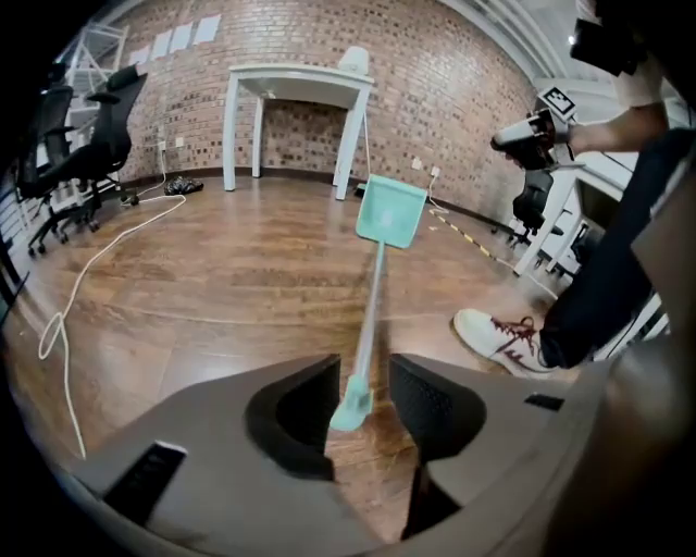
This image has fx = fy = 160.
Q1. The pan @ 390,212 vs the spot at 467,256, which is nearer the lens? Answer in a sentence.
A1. The pan @ 390,212 sits closer.

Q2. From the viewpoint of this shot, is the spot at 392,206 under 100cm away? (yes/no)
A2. yes

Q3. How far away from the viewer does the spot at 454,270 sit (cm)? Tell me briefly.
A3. 60.6cm, roughly.

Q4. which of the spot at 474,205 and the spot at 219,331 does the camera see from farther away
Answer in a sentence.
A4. The spot at 474,205, it's more distant.

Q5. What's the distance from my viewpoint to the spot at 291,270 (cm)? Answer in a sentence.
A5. The depth is 41.2cm.

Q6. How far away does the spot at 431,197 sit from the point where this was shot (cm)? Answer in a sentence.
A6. Its depth is about 171.2cm.

